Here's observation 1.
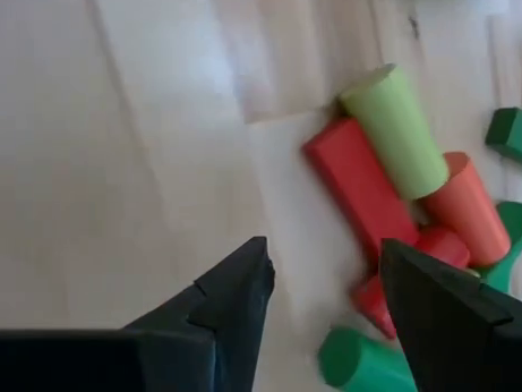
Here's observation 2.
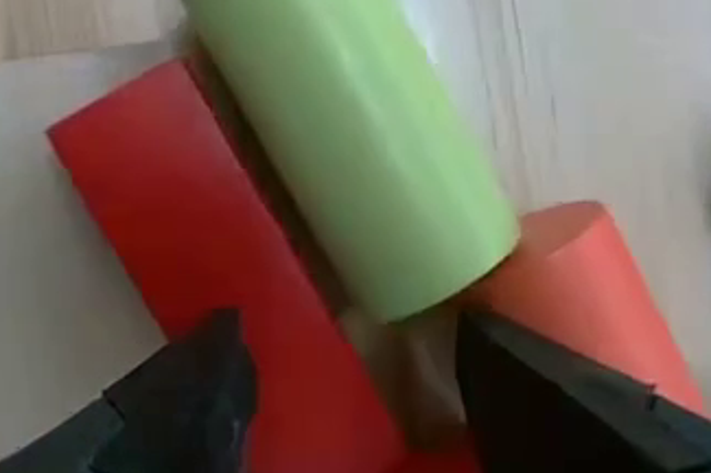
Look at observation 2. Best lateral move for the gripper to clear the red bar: right.
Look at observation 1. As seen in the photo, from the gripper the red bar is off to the right.
